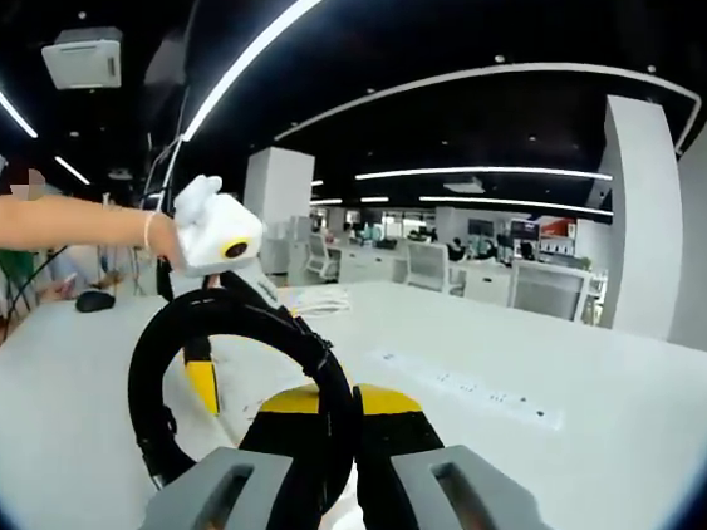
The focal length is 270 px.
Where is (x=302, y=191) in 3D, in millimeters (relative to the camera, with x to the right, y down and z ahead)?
(-922, -1334, 4611)

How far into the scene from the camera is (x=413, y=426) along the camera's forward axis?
0.244ft

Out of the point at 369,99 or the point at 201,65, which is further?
the point at 369,99

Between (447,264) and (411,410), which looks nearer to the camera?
(411,410)

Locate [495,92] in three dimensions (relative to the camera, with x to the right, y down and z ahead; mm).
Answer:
(1571, -1890, 2136)

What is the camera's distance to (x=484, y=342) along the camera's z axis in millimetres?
452

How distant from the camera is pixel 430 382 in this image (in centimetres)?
30.9

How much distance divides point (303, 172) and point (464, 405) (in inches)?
191.12

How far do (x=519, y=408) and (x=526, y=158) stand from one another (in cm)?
456.7

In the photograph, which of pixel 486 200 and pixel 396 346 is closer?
pixel 396 346

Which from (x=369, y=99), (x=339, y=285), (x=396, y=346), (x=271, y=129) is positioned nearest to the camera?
(x=396, y=346)

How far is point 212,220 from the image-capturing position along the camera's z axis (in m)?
0.188

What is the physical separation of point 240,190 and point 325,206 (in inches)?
73.02

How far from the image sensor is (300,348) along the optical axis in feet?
0.295

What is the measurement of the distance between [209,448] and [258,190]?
4794 millimetres

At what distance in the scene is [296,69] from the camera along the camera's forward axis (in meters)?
2.335

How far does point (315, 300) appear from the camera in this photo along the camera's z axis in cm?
53.8

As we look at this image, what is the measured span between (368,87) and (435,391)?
323.2cm

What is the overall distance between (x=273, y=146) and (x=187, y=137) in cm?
166.3

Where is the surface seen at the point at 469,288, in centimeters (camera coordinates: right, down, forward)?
(100.5, 19.7, 214.6)

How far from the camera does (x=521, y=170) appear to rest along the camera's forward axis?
3.772 m

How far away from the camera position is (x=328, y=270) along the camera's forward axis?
3.272 metres

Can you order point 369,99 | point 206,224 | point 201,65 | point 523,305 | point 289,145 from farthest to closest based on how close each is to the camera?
point 289,145
point 369,99
point 201,65
point 523,305
point 206,224
